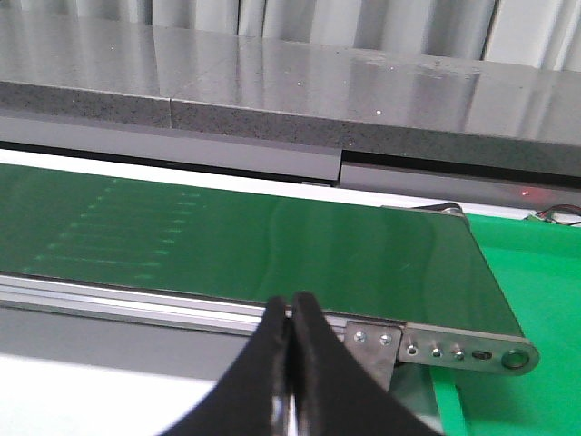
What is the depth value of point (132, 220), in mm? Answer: Point (132, 220) has a depth from the camera of 346 mm.
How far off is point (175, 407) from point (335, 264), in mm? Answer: As the crow flies, point (335, 264) to point (175, 407) is 140 mm.
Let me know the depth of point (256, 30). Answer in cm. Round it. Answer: The distance from the camera to point (256, 30) is 107 cm.
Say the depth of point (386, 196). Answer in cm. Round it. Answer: Point (386, 196) appears at a camera distance of 58 cm.
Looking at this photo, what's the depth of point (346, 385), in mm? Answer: Looking through the camera, point (346, 385) is about 73 mm away.
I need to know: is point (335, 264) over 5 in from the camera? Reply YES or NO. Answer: YES
